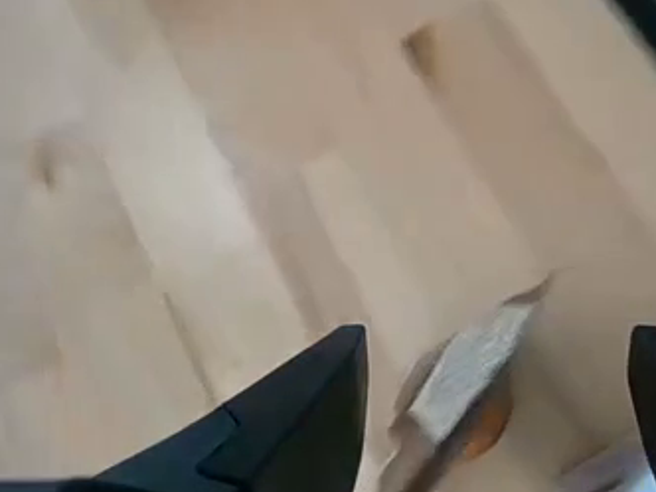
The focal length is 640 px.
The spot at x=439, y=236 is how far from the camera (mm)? Roughly 257 millimetres.
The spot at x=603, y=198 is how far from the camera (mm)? Roughly 245 millimetres.
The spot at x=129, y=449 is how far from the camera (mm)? Roughly 264 millimetres.
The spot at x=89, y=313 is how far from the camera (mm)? Roughly 285 millimetres.
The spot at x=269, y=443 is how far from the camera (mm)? Roughly 68 millimetres.
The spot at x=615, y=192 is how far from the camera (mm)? Roughly 244 millimetres.
